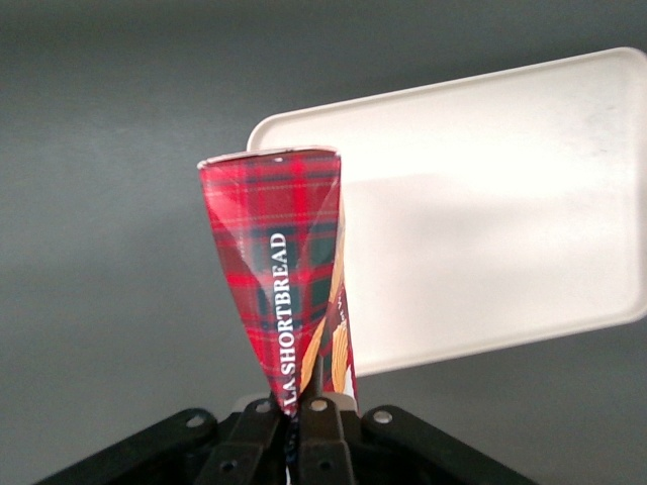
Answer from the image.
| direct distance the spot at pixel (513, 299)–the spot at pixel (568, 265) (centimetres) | 6.4 |
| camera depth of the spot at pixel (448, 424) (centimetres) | 42.4 |
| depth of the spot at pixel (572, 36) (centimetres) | 34.7 |
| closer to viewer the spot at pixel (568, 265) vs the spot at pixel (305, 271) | spot at pixel (305, 271) |
